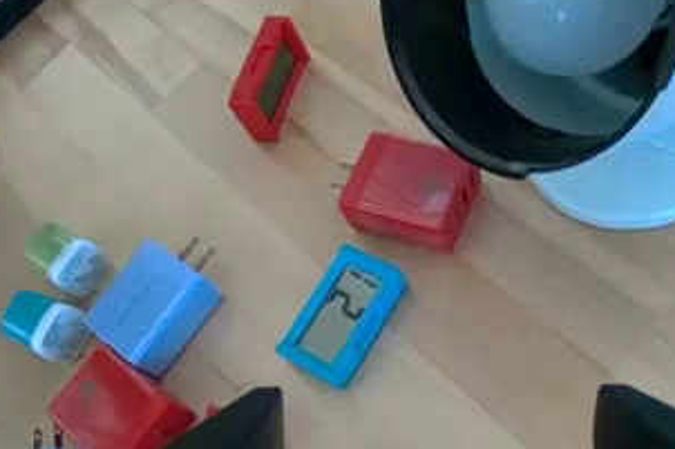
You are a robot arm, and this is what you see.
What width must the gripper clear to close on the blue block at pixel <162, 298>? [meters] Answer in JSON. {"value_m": 0.050}
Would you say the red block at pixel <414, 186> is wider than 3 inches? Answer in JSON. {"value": false}
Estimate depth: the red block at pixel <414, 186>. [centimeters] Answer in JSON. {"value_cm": 34.7}
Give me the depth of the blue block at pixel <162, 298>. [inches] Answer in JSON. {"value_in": 14.3}
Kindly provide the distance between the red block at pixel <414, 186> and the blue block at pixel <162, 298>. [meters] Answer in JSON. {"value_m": 0.138}
